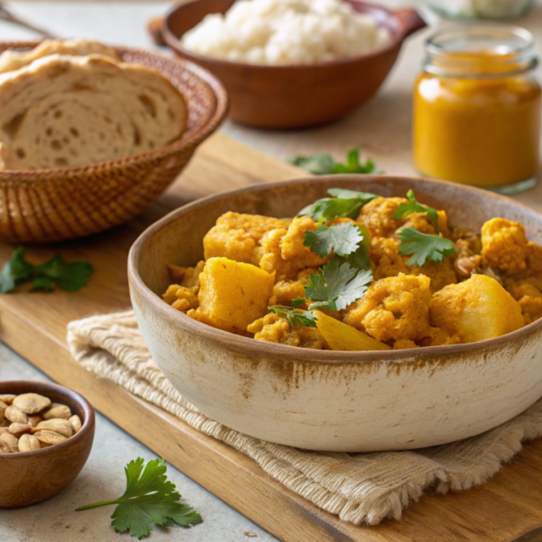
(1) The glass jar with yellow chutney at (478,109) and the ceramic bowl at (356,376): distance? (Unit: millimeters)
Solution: about 329 millimetres
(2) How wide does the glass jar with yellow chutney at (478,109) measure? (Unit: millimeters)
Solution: about 76 millimetres
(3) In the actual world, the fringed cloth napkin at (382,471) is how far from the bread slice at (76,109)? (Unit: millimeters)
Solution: about 289 millimetres
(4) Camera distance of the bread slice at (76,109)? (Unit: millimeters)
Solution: about 728 millimetres
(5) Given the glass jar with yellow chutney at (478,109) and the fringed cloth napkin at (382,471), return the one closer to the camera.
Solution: the fringed cloth napkin
